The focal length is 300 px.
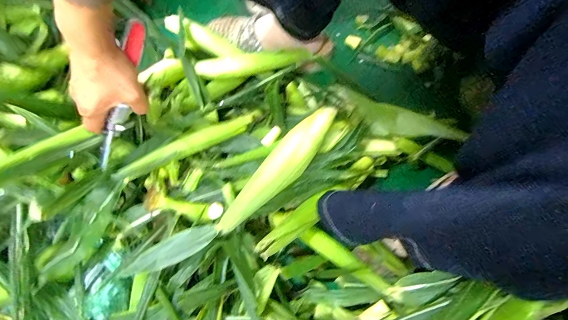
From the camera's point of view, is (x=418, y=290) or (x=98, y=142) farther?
(x=98, y=142)

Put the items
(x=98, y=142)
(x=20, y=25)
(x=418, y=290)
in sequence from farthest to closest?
(x=20, y=25) > (x=98, y=142) > (x=418, y=290)

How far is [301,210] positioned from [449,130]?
0.251 metres

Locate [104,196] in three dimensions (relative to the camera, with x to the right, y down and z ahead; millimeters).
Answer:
(-242, 49, 406)

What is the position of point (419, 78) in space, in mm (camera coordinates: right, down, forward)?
(254, -152, 565)

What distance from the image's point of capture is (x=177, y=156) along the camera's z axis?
0.418 meters

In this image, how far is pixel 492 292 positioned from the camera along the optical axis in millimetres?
309

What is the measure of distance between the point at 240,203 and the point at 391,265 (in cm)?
20.6

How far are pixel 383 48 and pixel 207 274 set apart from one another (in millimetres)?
508

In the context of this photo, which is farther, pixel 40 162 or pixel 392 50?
pixel 392 50

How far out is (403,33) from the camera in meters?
0.587

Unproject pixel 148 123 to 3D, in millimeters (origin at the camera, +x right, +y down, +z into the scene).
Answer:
(-201, -55, 447)

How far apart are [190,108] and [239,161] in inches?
5.20

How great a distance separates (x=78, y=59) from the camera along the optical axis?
311 mm

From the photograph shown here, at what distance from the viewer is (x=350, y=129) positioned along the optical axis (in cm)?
44.9

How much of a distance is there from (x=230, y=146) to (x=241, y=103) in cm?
11.4

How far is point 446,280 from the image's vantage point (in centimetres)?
34.7

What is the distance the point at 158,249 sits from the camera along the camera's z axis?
0.374 m

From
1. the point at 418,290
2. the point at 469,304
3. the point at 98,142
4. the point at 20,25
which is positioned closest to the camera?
the point at 469,304

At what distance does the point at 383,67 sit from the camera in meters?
0.577

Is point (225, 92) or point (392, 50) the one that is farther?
point (392, 50)

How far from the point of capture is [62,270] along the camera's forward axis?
393 millimetres

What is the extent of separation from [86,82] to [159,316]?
28.7 centimetres
